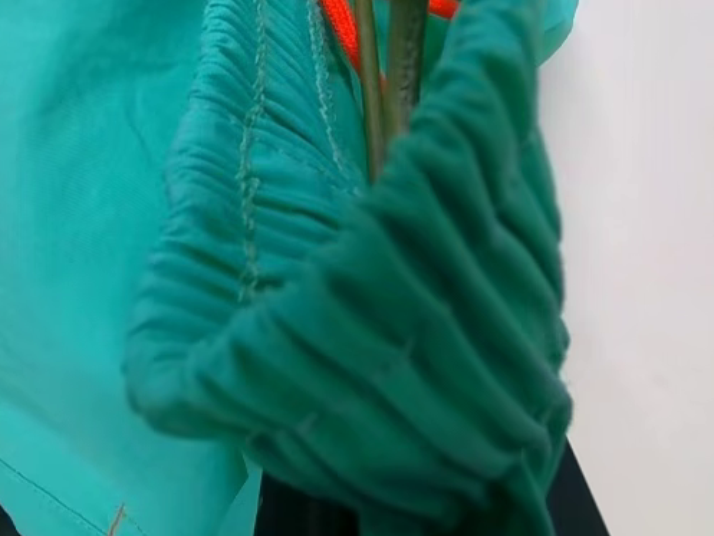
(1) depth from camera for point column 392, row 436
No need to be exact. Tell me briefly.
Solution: 6 cm or so.
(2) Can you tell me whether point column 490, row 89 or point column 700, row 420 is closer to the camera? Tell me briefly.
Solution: Closer: point column 490, row 89
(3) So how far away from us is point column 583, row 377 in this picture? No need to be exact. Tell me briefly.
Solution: Close to 19 cm.
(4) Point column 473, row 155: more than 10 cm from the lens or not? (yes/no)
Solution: No
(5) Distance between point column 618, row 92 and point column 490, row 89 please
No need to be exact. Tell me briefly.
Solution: approx 18 cm
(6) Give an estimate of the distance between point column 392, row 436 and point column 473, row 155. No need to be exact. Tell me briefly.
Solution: Estimated: 3 cm.
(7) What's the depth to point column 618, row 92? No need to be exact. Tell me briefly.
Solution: Estimated at 21 cm.
